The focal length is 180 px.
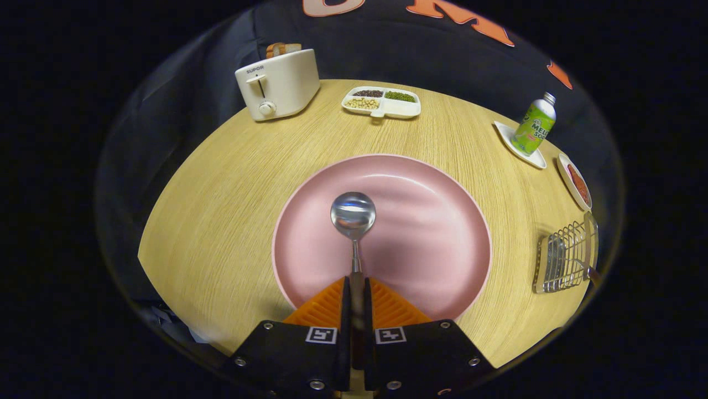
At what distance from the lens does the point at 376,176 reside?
0.678ft

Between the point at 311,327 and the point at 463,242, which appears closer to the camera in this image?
the point at 311,327

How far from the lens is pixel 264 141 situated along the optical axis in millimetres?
271

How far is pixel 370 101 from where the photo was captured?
32.0cm

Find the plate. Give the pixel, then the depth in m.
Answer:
(437, 233), 0.173 m

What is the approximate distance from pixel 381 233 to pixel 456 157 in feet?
0.63

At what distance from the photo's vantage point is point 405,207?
0.19 meters

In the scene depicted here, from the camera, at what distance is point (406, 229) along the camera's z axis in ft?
0.58

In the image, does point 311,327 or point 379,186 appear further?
point 379,186

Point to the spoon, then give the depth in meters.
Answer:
(353, 213), 0.175 meters

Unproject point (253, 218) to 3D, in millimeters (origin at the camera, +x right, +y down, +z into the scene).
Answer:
(-128, 16, 193)

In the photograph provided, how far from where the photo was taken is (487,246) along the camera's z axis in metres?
0.14

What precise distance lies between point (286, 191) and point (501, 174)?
33.1 cm

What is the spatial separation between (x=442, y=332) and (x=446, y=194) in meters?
0.17

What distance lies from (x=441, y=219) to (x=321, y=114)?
30.8cm

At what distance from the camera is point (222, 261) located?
163 mm

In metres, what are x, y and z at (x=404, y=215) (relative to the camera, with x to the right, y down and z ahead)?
(0.048, 0.010, 0.185)

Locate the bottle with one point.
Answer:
[534,124]

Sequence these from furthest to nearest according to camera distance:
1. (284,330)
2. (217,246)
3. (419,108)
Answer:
(419,108)
(217,246)
(284,330)

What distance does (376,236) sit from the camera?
6.85 inches

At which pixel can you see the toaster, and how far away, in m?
(278, 83), 0.221 m
